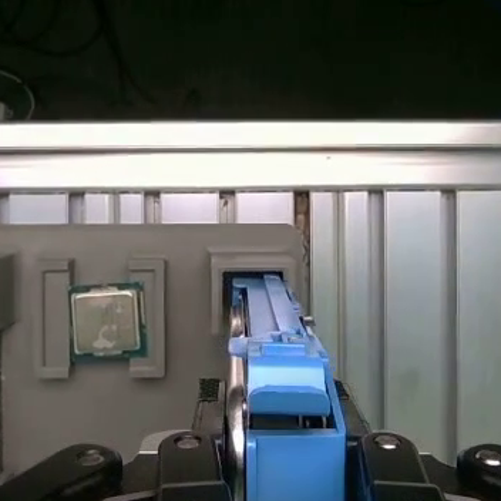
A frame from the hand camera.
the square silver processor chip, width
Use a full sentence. The real-world width of the square silver processor chip is close to 34 mm.
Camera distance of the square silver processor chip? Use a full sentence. From where the picture was taken, the square silver processor chip is about 277 mm away.
